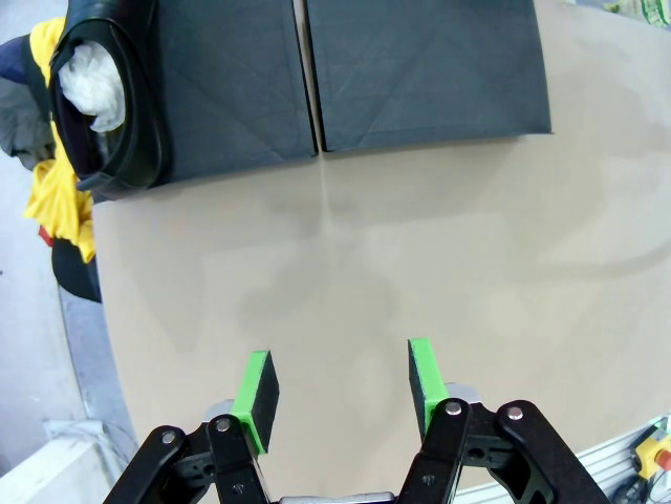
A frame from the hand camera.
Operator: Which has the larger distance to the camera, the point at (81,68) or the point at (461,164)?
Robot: The point at (461,164).
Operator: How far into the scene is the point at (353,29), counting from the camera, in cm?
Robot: 27.8 cm.
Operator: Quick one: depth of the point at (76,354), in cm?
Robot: 126.6 cm.
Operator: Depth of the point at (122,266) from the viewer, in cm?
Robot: 36.6 cm.
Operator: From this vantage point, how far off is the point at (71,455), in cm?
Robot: 110.2 cm.
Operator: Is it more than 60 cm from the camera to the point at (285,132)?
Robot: Nope.
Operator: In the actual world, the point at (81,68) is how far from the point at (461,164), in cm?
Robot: 35.5 cm.
